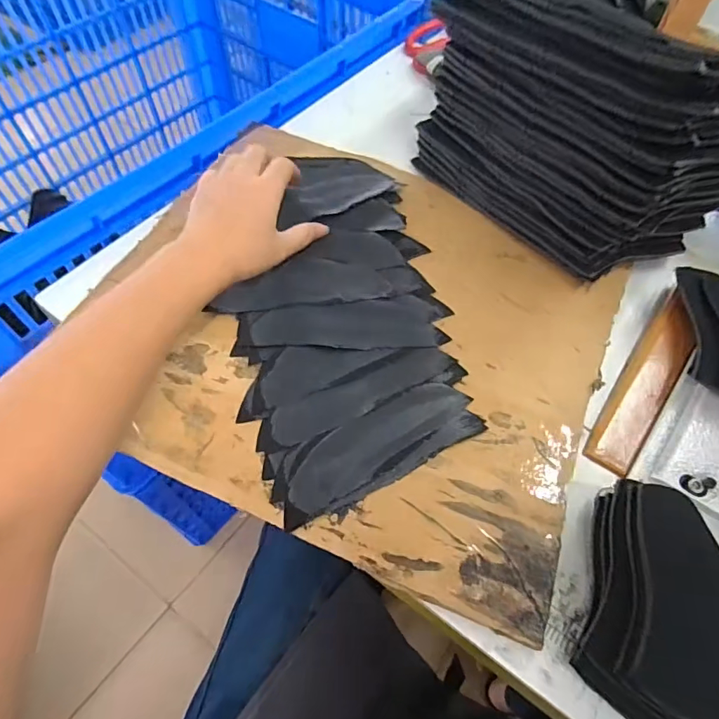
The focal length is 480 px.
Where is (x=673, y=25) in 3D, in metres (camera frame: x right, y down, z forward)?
(0.311, -0.329, 0.486)

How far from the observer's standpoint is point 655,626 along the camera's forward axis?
237mm

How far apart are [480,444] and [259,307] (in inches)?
7.88

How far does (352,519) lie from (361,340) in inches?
5.27

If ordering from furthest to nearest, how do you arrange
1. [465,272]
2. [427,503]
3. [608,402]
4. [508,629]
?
[465,272] > [608,402] > [427,503] > [508,629]

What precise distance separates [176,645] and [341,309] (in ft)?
2.60

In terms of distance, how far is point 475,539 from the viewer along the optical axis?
292 millimetres

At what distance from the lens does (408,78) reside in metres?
0.58

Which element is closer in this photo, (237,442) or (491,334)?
(237,442)

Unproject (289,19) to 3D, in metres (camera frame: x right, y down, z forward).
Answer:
(-0.112, -0.551, 0.818)

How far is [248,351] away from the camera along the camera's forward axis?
36.4 centimetres

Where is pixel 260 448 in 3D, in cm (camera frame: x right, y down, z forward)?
(-6.7, 6.1, 32.4)

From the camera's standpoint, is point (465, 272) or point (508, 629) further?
point (465, 272)

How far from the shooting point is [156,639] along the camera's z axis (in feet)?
2.80

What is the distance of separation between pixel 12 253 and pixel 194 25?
2.262 ft

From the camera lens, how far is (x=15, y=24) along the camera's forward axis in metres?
0.69

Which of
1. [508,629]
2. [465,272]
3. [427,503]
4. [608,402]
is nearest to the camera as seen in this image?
[508,629]

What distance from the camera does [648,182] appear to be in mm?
317

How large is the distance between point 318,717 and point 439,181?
1.593ft

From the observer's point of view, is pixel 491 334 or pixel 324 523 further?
pixel 491 334

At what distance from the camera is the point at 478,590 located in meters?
0.28

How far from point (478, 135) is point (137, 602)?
1021mm

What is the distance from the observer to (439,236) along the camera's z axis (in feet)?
1.42
